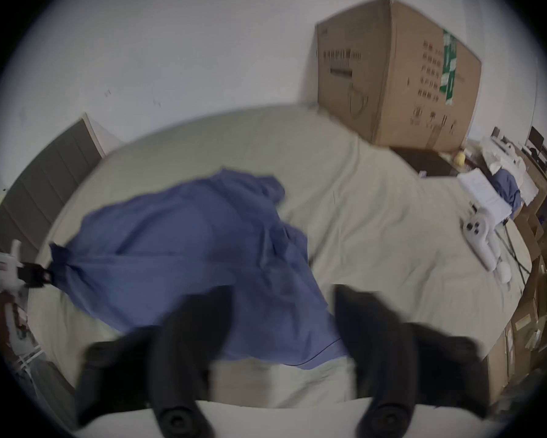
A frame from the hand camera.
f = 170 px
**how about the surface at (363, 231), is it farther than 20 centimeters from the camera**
yes

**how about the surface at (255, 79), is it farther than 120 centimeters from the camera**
no

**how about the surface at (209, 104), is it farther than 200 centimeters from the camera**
no

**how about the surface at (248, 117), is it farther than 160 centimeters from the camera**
no

